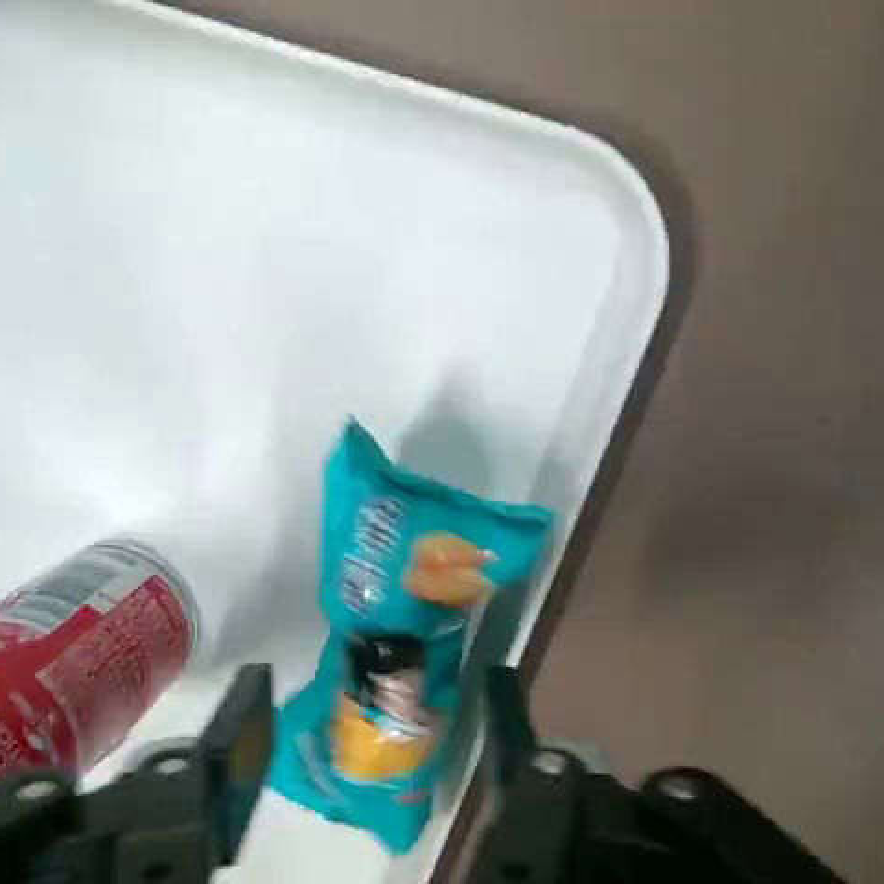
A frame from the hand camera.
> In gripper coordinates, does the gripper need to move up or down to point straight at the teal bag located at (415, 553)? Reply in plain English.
Move up.
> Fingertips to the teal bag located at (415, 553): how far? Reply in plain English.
32 millimetres in a straight line.
